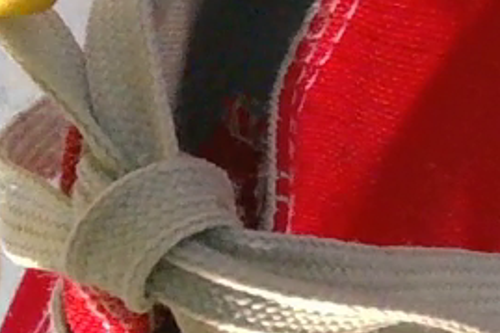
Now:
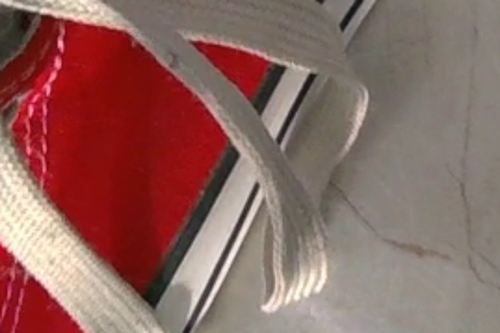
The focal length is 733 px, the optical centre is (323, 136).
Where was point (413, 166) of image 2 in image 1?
out of view
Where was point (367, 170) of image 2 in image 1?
out of view
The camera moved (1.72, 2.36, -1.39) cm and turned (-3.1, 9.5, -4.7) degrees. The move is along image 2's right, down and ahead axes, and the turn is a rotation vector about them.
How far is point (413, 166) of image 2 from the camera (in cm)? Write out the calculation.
Match in image 1: out of view, so can't triangulate
Estimated depth ≈ 13.3 cm
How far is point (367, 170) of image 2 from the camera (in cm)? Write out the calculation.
Match in image 1: out of view, so can't triangulate
Estimated depth ≈ 13.7 cm
